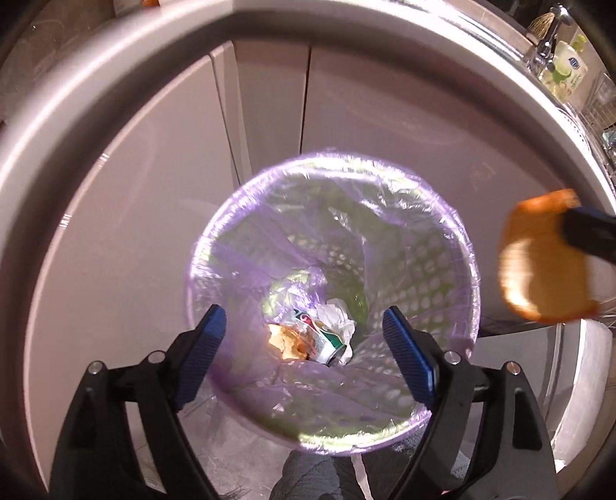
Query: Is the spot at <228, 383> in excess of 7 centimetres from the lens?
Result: yes
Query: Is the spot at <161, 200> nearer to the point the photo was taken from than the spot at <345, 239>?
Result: yes
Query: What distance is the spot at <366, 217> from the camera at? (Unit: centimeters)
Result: about 23.6 centimetres
